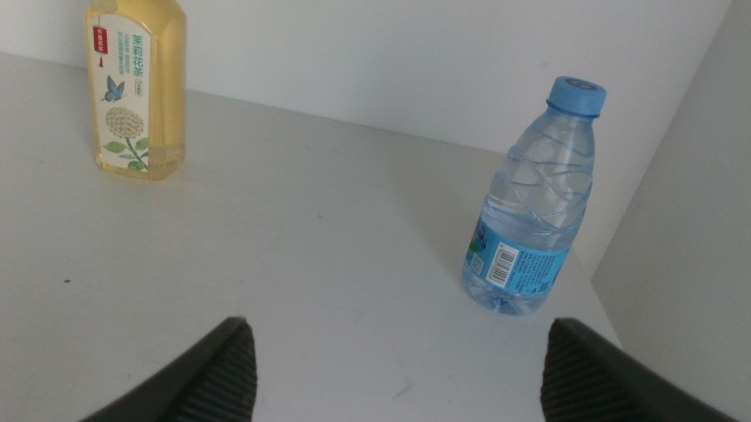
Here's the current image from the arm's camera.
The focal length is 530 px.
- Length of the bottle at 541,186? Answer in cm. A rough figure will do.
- 17 cm.
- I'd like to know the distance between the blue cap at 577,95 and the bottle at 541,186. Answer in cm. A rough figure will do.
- 6 cm.
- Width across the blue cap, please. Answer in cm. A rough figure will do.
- 3 cm.
